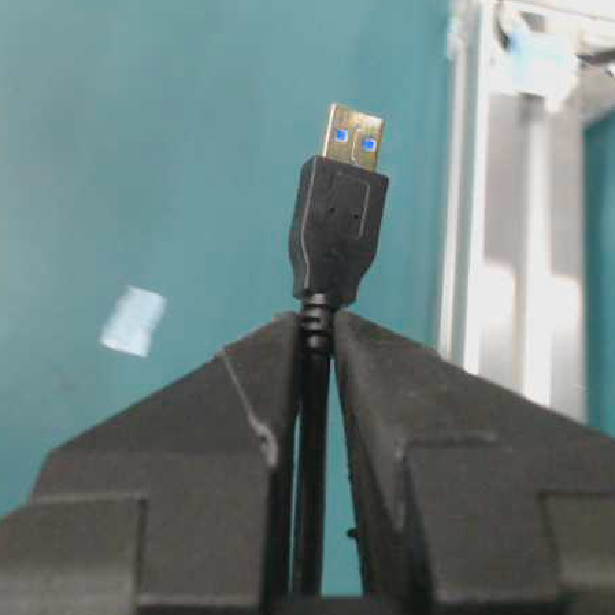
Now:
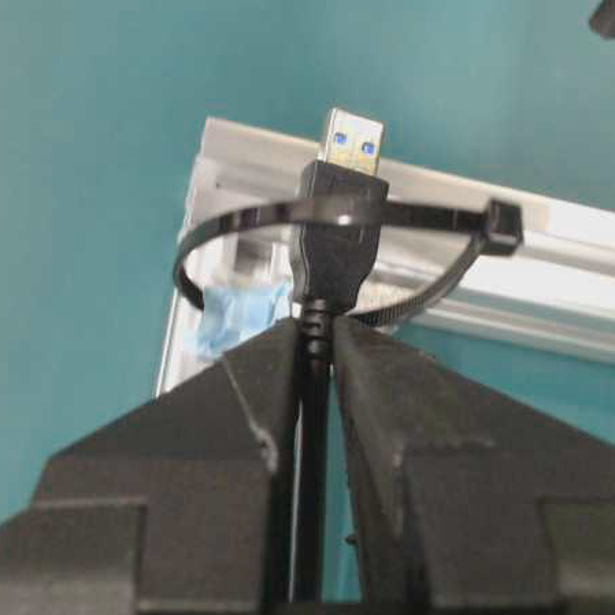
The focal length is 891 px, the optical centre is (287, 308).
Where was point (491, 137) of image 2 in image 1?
out of view
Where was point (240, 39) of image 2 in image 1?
out of view
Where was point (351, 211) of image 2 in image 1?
moved
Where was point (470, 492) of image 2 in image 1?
on the gripper
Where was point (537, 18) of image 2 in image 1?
out of view
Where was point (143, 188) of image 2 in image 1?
[416, 0]
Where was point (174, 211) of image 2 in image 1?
[442, 17]
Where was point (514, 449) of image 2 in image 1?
on the gripper
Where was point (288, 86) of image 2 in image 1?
out of view
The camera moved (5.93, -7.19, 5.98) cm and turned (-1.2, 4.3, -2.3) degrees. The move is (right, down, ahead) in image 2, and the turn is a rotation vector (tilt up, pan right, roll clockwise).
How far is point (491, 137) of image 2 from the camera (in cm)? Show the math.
In image 1: out of view, so can't triangulate
Estimated depth ≈ 24.9 cm
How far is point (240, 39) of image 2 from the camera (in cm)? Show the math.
In image 1: out of view, so can't triangulate
Estimated depth ≈ 24.1 cm
